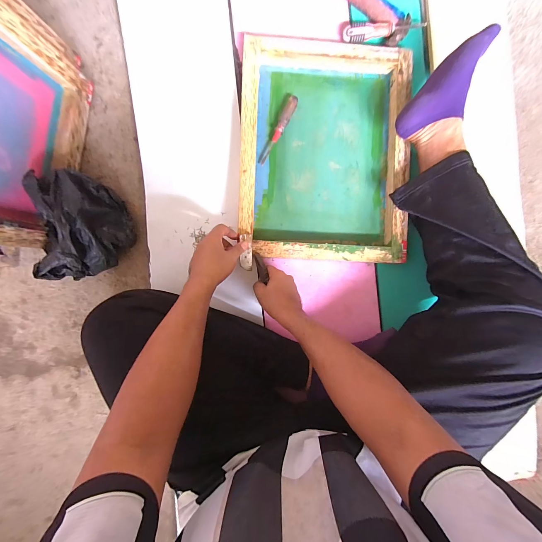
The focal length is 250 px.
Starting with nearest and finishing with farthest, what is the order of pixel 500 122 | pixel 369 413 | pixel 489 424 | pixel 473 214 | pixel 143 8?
pixel 369 413
pixel 489 424
pixel 473 214
pixel 143 8
pixel 500 122

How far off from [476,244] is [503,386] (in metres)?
0.23

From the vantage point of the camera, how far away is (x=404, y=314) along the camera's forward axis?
0.57 meters

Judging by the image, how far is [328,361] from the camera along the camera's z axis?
0.39 metres

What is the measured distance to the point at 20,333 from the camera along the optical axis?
0.56 m

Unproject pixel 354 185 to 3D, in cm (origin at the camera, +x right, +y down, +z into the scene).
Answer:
(19.3, -19.7, 58.2)

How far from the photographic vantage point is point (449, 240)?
46.4cm

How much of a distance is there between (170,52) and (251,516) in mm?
832

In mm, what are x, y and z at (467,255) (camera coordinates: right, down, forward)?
(344, -27, 441)

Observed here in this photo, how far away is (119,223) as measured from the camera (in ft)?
1.78

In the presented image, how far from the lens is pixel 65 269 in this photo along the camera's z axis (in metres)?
0.47

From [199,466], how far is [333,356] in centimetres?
29.1

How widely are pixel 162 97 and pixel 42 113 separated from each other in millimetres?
228

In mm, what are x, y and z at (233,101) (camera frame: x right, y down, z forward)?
(-83, -380, 564)

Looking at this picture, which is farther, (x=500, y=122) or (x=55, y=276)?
(x=500, y=122)

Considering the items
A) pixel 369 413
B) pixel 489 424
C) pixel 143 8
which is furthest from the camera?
pixel 143 8

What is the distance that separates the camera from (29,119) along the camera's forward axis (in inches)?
18.36

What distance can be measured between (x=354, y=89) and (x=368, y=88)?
3.4 centimetres

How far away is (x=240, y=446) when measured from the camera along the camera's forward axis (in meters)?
0.45

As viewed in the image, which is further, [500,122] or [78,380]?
[500,122]

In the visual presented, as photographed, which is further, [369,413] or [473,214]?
[473,214]

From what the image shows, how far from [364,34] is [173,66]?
42.4 cm

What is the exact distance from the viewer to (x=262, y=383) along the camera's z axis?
520 millimetres
